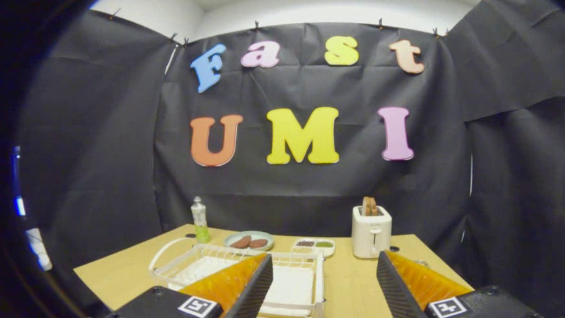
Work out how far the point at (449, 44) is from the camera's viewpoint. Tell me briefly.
Roughly 80.4 cm from the viewpoint.
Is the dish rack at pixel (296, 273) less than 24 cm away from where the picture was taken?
No
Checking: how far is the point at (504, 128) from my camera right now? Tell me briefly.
About 50.7 cm.
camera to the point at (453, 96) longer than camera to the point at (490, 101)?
Yes
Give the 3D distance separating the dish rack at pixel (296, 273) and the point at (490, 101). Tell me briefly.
Best guess: 116.3 cm.
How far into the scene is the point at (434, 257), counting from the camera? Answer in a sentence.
The point at (434, 257) sits about 45.3 cm away.
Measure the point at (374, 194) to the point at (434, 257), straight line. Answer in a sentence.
The distance is about 49.1 cm.
